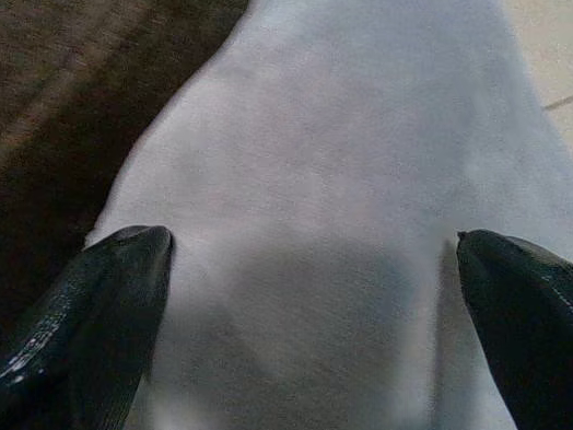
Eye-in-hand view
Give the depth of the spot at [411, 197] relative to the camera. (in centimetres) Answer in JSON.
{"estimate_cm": 11.1}
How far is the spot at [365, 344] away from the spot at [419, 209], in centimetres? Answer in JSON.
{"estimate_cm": 3.5}
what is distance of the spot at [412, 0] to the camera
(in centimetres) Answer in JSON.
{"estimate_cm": 13.1}
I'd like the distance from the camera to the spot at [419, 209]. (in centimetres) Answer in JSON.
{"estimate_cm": 11.1}
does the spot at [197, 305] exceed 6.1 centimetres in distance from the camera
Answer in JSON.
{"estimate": true}
